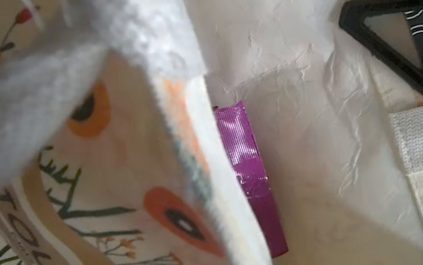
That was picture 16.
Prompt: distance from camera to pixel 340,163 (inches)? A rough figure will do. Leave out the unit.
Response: 10

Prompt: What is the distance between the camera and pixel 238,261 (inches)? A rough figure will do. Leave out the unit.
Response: 3

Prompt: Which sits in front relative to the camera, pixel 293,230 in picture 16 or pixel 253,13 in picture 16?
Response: pixel 253,13 in picture 16

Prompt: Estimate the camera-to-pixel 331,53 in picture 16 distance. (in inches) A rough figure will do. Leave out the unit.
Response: 9

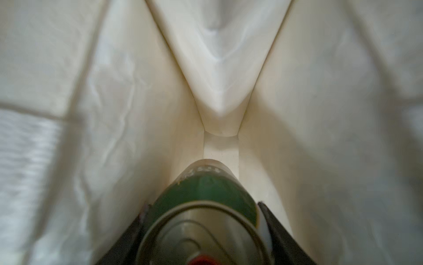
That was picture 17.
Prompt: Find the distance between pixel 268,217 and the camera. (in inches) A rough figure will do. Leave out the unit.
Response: 3

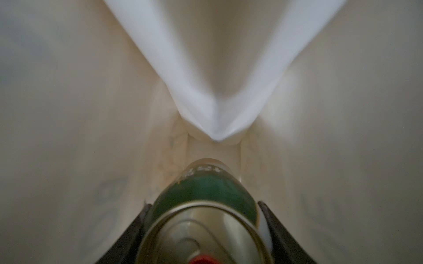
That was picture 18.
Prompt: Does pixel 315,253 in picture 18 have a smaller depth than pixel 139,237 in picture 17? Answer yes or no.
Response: No

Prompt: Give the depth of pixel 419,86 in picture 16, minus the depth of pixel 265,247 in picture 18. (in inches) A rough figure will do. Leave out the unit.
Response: 5

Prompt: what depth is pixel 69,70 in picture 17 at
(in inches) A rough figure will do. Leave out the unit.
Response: 2

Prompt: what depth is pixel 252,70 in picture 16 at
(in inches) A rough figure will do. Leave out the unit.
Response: 10

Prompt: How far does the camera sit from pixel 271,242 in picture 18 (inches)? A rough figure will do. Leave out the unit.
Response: 3

